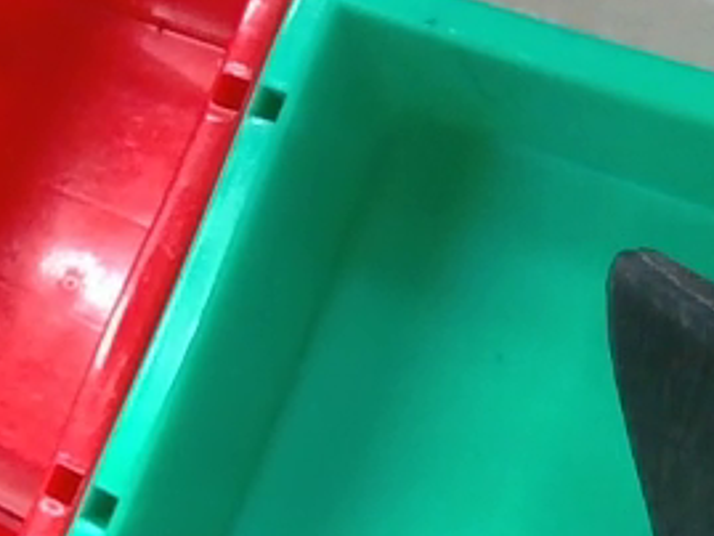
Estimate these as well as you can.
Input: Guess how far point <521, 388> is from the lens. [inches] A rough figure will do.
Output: 12 inches.
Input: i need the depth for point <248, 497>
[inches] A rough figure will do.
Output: Around 12 inches.
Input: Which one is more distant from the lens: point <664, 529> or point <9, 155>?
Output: Probably point <9, 155>.
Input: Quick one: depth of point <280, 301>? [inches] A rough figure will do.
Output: It's about 11 inches away.
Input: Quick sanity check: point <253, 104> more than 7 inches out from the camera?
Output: yes
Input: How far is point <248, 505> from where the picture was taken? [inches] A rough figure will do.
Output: I'd estimate 12 inches.
